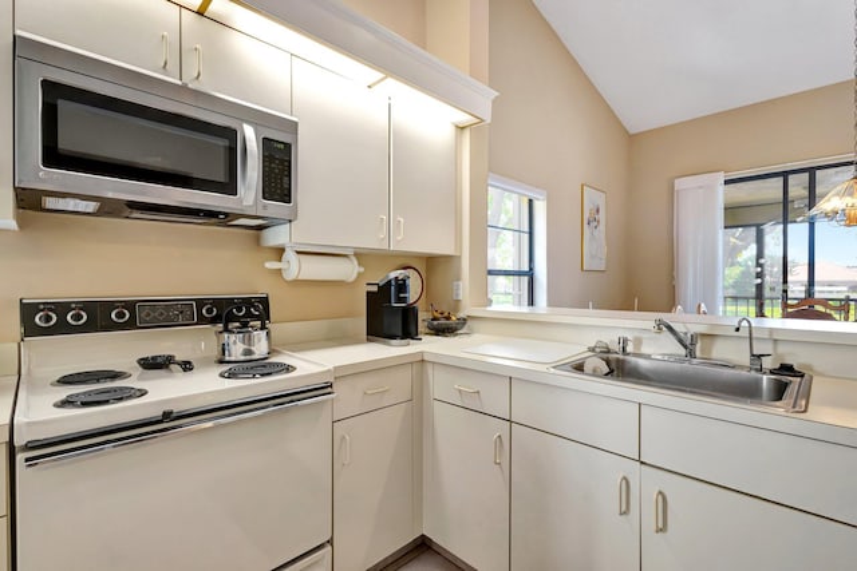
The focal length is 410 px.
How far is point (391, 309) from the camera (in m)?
1.97
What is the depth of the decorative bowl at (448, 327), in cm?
220.3
